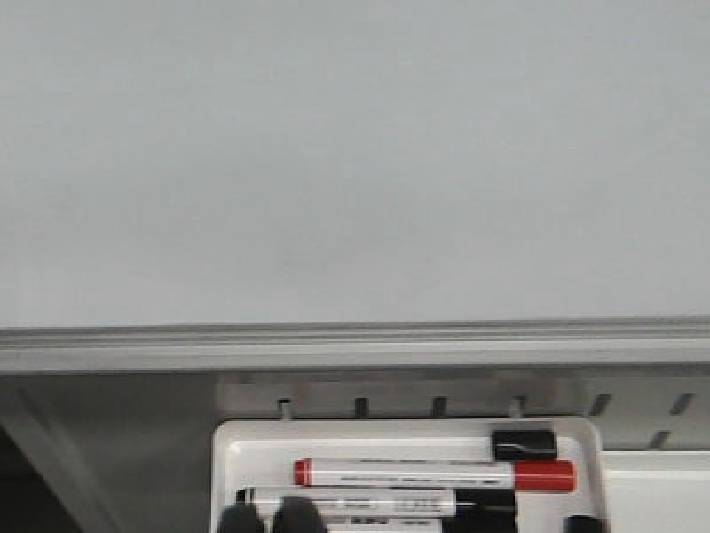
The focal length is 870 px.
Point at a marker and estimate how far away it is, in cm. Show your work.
Location: (551, 477)
Opposite edges: (295, 473), (574, 476)
Apparent size = √((574 − 295)² + (476 − 473)²) = 279 px
Real size ≈ 14.0 cm
Distance = focal length × real size ÷ apparent size = 870 × 14.0 ÷ 279 = 43.7 cm
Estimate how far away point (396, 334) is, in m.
0.325
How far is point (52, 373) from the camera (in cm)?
33.8
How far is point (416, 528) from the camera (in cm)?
43.2
